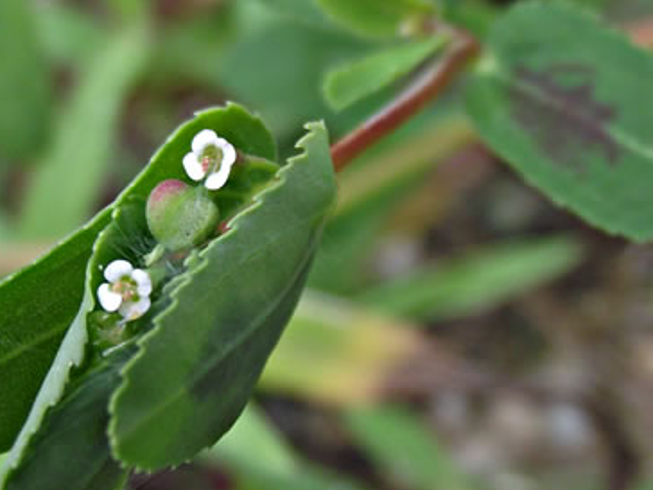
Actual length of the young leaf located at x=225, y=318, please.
11 mm.

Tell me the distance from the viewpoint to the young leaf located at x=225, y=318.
45 mm.

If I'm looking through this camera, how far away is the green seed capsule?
46 mm.

